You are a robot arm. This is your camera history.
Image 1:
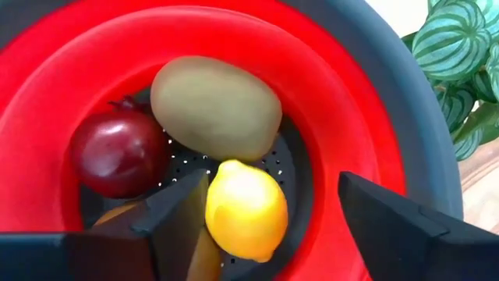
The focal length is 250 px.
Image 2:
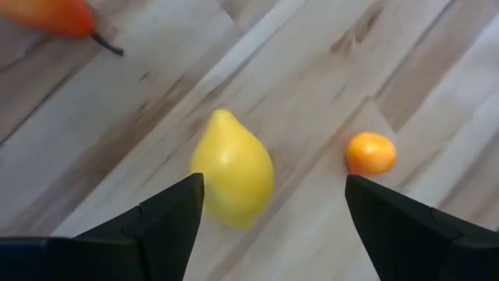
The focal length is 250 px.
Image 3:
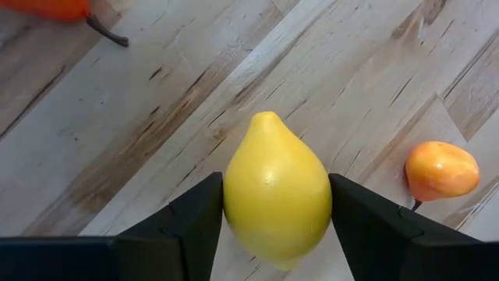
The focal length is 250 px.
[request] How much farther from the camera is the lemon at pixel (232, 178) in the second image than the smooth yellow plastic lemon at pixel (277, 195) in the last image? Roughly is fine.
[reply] 36 mm
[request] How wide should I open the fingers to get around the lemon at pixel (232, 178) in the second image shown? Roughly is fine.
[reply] ~46 mm
